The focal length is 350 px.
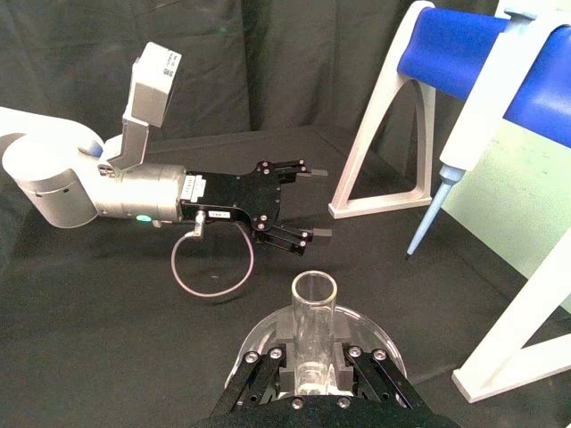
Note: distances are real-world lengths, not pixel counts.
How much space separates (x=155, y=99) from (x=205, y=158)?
441 millimetres

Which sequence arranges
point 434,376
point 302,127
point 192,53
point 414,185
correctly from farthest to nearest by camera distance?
point 302,127
point 192,53
point 414,185
point 434,376

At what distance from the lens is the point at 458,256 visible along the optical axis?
0.456 metres

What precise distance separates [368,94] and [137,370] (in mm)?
688

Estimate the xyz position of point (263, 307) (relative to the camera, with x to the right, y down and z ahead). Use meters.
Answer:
(-0.023, 0.099, 0.377)

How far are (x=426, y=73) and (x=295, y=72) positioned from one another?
41.0cm

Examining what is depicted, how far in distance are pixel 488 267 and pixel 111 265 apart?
46.7cm

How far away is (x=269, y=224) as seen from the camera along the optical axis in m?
0.332

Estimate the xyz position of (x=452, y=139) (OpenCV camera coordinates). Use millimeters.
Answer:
(138, -62, 287)

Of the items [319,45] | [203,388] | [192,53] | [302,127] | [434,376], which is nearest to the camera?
[203,388]

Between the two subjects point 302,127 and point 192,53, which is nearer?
point 192,53

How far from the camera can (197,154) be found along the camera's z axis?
683 mm

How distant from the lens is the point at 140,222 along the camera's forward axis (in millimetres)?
493

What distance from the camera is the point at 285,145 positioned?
0.717 metres

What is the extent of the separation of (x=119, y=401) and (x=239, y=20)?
0.613 meters

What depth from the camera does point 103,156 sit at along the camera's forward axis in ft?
0.993

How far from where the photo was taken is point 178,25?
2.006ft

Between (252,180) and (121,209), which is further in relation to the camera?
(252,180)

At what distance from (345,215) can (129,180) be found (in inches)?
11.90

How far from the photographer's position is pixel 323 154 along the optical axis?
690 mm

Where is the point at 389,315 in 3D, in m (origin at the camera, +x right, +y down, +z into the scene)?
(0.114, 0.109, 0.381)

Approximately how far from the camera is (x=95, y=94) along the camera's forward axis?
2.137ft

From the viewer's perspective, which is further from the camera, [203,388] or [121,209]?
[121,209]
